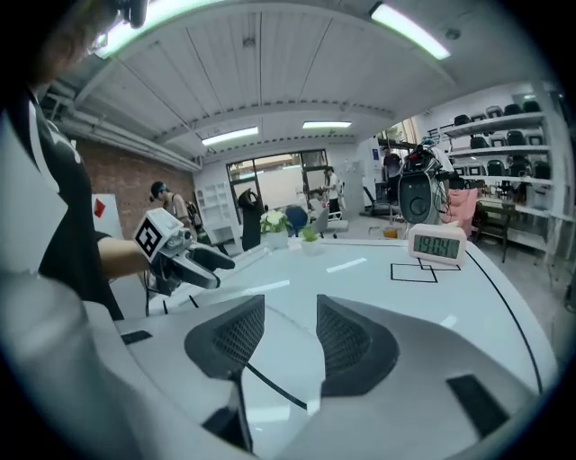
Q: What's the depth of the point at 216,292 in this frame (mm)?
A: 317 mm
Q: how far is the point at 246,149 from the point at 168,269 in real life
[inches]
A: 176.4 in
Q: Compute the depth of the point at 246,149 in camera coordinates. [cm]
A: 373.6 cm
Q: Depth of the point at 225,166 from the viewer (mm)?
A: 3746 mm
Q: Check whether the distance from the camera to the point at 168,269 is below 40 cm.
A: yes
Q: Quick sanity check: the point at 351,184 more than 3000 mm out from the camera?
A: yes
